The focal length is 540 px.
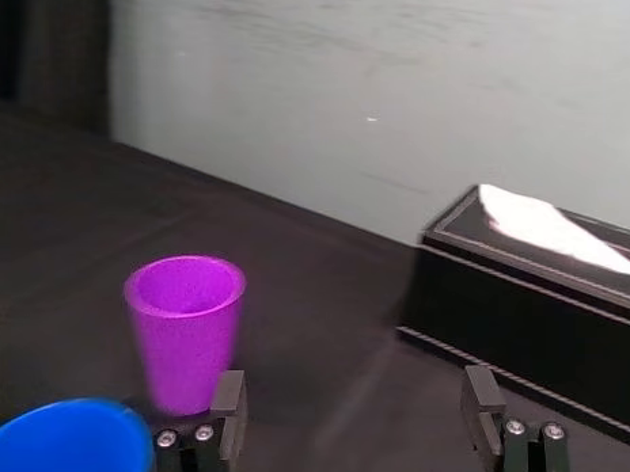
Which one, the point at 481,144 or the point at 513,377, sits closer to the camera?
the point at 513,377

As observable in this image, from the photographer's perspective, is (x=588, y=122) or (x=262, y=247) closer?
(x=262, y=247)

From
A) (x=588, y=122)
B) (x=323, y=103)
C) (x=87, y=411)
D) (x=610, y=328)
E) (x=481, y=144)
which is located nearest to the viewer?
(x=87, y=411)

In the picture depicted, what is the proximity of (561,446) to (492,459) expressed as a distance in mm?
19

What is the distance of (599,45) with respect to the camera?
2.000ft

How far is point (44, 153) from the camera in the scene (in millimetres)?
662

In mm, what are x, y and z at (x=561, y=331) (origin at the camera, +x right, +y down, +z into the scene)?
(158, 61, 343)

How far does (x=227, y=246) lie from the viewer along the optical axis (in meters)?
0.52

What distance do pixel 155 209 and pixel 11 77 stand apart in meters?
0.54

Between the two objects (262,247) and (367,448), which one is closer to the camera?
(367,448)

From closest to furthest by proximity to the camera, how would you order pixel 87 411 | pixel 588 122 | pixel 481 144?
pixel 87 411, pixel 588 122, pixel 481 144

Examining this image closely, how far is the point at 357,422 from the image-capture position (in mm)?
342

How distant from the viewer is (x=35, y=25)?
872mm

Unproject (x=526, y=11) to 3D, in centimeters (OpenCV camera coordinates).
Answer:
(25.9, -27.6, 63.9)

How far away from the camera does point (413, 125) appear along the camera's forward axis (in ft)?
2.52

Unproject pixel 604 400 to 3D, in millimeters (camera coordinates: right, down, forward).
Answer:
(186, 106, 343)

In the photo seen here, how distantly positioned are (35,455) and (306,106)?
70.7 centimetres

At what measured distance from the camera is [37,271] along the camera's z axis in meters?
0.45

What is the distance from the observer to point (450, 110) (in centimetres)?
73.4

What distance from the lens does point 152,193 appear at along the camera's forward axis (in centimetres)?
59.8

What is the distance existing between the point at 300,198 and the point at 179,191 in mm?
345

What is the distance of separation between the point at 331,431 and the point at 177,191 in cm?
36.5

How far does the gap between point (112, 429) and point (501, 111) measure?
2.049ft
